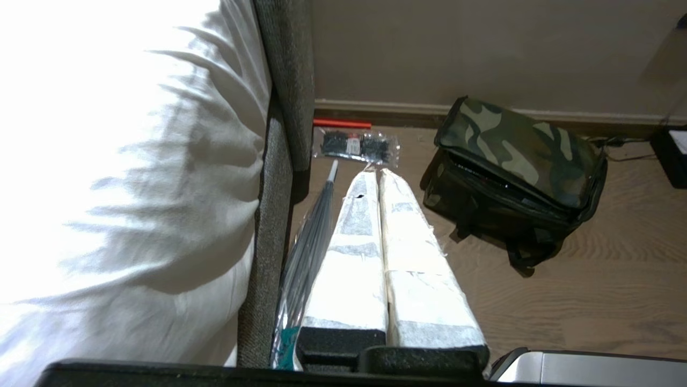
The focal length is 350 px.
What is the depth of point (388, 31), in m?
0.74
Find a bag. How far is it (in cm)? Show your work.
Location: (514, 162)
Opposite edges: (434, 144), (585, 221)
Span in pixels = sqrt((585 - 434)^2 + (221 - 144)^2) = 169 px
Actual span ≈ 31.9 cm
Distance = focal length * actual span / span in pixels = 350 * 31.9 / 169 = 66.1 cm
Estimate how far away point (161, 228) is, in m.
0.23
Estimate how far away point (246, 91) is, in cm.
38.2
